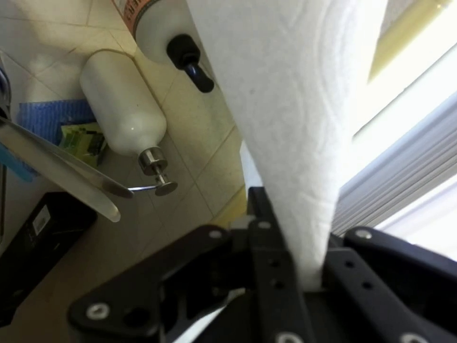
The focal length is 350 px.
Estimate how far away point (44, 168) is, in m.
0.256
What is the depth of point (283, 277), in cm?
9.1
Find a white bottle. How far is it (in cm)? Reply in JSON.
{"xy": [123, 102], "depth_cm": 42.7}
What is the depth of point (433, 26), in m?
0.220
